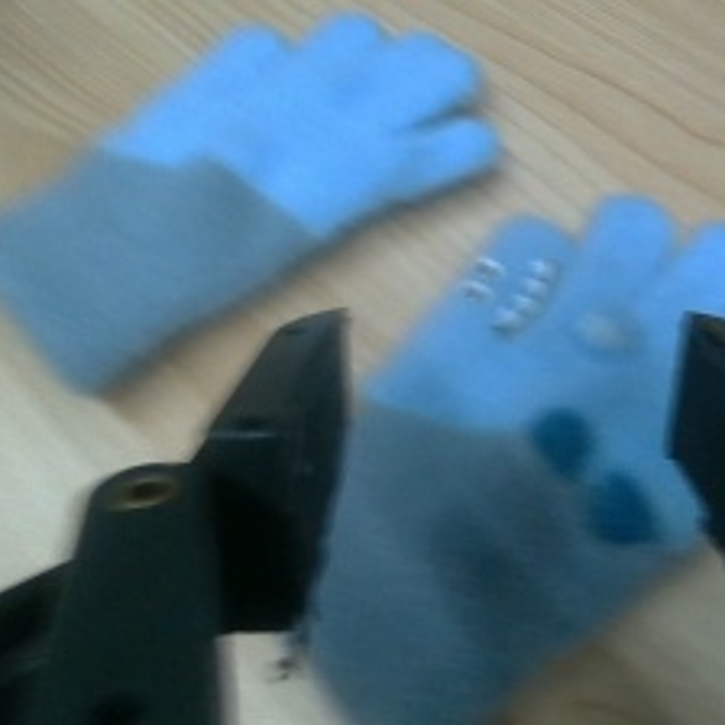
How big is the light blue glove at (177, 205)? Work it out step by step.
True size ≈ 12.8 cm
Edges: (4, 304), (454, 48)
Apparent size = √((454 - 4)² + (304 - 48)²) = 518 px
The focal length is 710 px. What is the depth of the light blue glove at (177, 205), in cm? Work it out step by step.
Depth = focal length × true size / apparent size = 710 × 12.8 / 518 = 17.5 cm
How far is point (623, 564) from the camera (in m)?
0.139
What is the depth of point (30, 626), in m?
0.063
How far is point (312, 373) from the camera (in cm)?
8.6
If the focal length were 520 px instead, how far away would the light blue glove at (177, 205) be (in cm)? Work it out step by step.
Depth = focal length × true size / apparent size = 520 × 12.8 / 518 = 12.8 cm
